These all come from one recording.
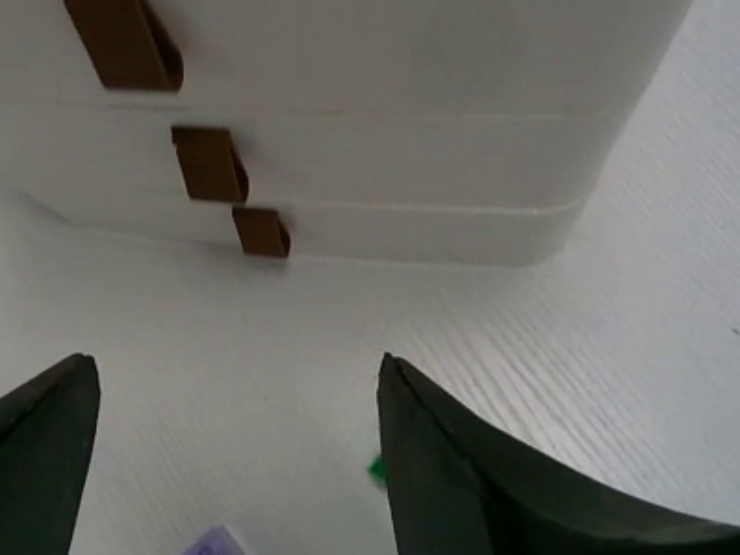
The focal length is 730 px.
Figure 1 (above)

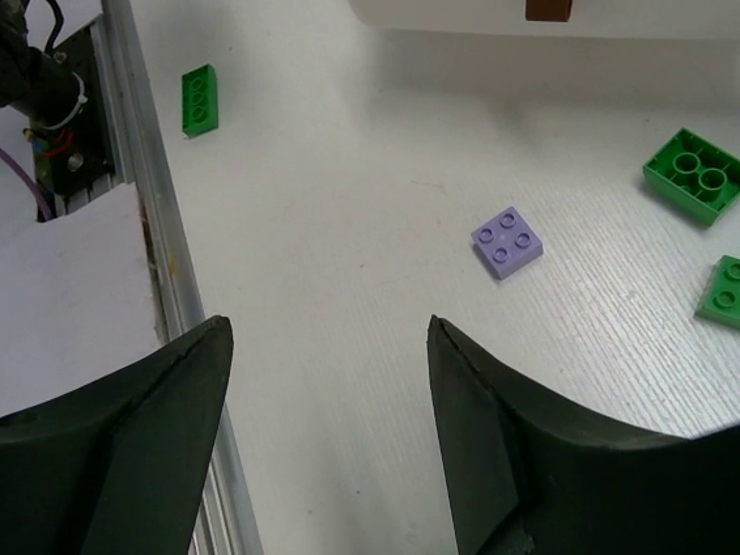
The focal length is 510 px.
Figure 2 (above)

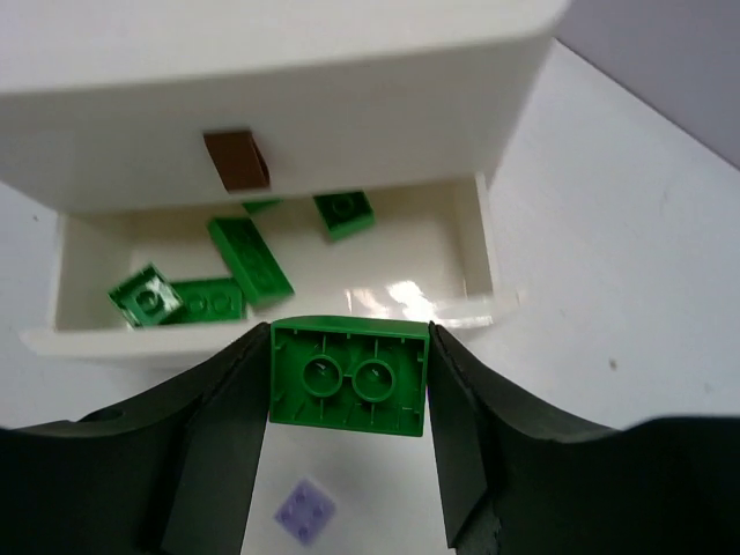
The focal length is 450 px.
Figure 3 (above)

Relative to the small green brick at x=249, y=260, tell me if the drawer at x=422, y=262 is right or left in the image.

right

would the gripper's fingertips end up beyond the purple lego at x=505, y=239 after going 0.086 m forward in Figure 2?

no

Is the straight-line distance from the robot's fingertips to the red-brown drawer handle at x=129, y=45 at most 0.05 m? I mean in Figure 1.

no

